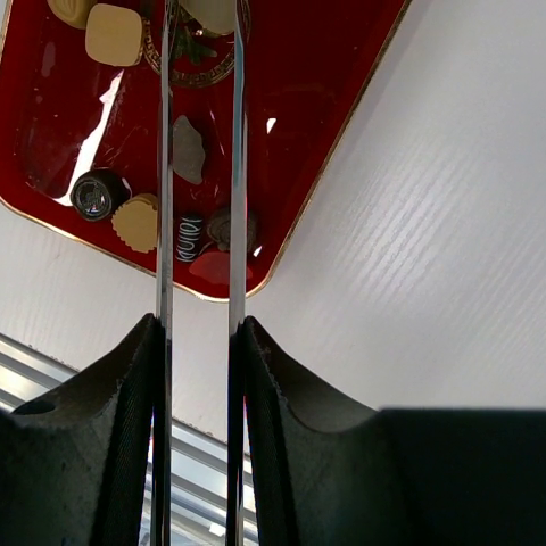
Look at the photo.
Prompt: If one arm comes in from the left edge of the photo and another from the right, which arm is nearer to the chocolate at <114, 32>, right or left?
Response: left

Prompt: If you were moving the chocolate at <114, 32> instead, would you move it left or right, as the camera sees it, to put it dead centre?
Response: right

